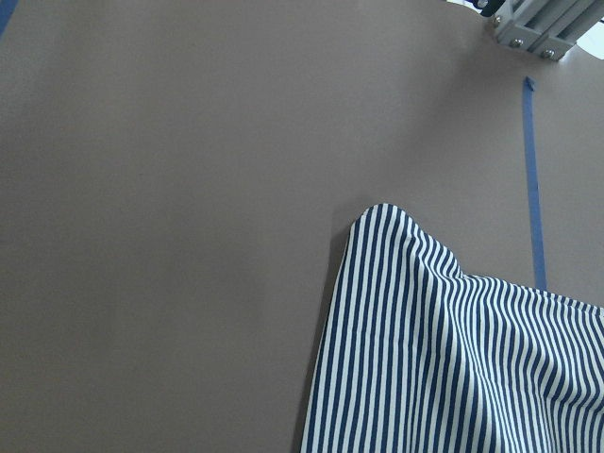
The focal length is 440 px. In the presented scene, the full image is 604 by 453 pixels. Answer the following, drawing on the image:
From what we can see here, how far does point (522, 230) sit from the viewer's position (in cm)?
32.9

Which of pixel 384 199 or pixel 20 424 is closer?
pixel 20 424

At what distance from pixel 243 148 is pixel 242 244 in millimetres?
67

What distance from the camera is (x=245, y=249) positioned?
0.271m

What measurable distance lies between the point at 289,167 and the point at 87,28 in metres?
0.165

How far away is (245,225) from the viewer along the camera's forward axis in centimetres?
27.6

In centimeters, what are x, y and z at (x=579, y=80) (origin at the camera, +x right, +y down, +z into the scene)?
(25.5, -13.7, 40.2)

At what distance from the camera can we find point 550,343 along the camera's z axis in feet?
0.966

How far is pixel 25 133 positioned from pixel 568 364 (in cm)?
37.5

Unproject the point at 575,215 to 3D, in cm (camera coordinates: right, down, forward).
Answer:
(21.5, -1.1, 34.6)

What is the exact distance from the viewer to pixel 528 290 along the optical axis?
1.023 ft

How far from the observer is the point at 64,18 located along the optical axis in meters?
0.293

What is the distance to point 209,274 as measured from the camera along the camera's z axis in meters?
0.260

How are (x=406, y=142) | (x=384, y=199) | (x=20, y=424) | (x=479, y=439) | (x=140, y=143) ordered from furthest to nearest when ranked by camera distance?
(x=406, y=142)
(x=384, y=199)
(x=140, y=143)
(x=479, y=439)
(x=20, y=424)

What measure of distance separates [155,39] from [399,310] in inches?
9.77

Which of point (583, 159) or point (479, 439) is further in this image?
point (583, 159)

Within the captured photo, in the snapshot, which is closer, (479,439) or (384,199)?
(479,439)

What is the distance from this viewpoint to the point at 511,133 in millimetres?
359

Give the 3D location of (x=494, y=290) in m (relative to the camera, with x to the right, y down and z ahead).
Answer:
(0.132, 0.042, 0.300)

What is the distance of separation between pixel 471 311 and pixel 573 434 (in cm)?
10.2

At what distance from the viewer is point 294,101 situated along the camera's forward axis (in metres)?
0.316

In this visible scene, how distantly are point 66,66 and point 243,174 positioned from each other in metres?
0.133

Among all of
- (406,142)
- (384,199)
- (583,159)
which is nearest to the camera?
(384,199)
